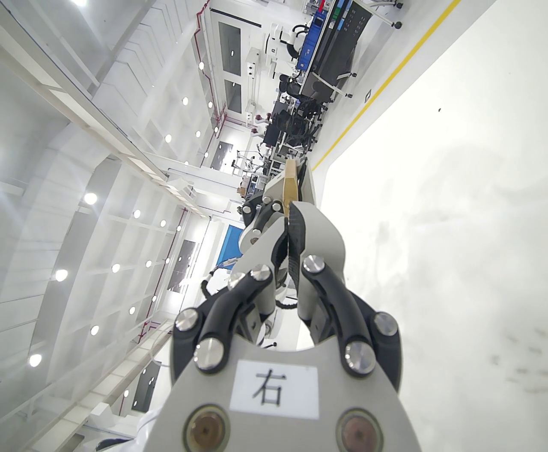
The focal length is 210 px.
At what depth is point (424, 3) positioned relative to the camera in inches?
60.83

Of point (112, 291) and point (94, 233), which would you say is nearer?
point (94, 233)

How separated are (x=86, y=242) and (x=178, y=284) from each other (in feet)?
10.248

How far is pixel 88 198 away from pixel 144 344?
4.134 m

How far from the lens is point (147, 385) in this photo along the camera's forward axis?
14.991ft

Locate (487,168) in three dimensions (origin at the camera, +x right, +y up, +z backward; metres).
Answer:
(0.203, 0.046, -0.185)

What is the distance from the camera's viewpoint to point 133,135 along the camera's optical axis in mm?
3611

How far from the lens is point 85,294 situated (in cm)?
349.2

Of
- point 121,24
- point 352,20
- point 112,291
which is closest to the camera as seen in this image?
point 352,20

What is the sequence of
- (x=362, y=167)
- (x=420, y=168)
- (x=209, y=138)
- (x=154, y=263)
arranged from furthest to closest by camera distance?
1. (x=209, y=138)
2. (x=154, y=263)
3. (x=362, y=167)
4. (x=420, y=168)

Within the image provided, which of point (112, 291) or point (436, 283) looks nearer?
point (436, 283)

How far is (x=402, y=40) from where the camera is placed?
1.807m

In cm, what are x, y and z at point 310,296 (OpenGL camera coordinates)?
(1.4, -3.3, -8.5)

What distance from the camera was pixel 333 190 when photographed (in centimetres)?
58.0

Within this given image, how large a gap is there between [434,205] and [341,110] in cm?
353.7

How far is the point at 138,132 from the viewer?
3642mm

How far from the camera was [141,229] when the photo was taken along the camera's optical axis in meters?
4.816

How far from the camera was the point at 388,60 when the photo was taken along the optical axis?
6.658 feet

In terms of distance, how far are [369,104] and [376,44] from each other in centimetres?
93.6

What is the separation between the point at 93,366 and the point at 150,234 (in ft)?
10.176

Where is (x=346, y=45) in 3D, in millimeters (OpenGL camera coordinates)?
(902, 2220, -2541)

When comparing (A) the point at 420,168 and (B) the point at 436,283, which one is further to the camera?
(A) the point at 420,168

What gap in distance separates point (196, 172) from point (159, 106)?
1559 mm
